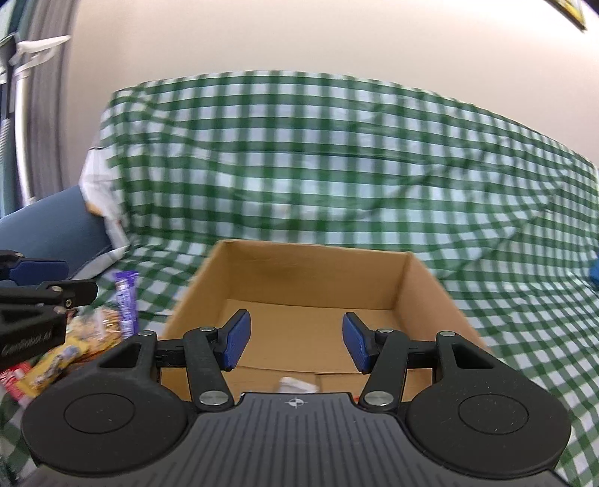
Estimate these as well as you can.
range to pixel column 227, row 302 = 16.2 inches
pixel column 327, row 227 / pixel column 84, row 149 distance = 36.1 inches
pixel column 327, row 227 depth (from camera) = 23.7 inches
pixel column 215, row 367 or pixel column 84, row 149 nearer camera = pixel column 215, row 367
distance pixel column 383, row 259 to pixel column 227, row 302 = 9.4 inches
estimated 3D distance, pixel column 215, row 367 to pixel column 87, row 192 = 23.6 inches
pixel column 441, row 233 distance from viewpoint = 22.1 inches
